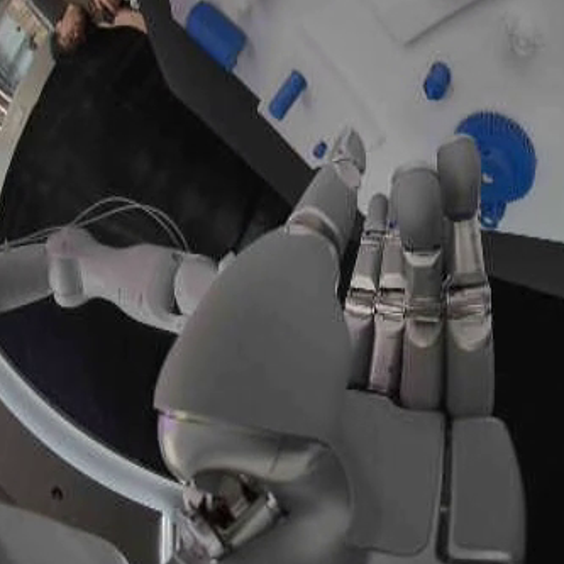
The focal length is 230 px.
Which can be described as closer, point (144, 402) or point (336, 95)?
point (336, 95)

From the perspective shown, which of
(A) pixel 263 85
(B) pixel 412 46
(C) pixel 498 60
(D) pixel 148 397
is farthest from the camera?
(D) pixel 148 397

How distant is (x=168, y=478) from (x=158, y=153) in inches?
70.90

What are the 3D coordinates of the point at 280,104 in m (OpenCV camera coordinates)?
(-0.005, -0.118, 0.170)

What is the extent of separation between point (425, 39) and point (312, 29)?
8.7cm

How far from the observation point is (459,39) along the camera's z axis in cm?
6.6

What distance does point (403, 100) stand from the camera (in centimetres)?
13.0

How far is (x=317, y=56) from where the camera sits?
145 mm

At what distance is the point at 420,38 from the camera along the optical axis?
8.2cm

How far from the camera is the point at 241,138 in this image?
49.3 cm

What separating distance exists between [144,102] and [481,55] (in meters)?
0.96

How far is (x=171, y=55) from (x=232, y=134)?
21.0 centimetres

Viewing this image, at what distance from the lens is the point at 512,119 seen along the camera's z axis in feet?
0.24

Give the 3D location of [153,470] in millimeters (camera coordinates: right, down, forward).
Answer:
(-1030, 1160, 1461)

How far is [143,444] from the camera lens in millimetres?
1367

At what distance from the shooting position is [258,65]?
8.24 inches

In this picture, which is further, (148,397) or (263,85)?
(148,397)

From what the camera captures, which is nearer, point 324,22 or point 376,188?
point 324,22

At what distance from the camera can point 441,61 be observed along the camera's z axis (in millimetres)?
85

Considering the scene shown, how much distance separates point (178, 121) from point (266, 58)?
64.3 cm

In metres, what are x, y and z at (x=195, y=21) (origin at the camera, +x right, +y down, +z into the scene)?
(-0.095, -0.197, 0.160)

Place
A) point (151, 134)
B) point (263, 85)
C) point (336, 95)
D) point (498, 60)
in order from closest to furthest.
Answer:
point (498, 60) < point (336, 95) < point (263, 85) < point (151, 134)

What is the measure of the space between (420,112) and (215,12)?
20.5cm
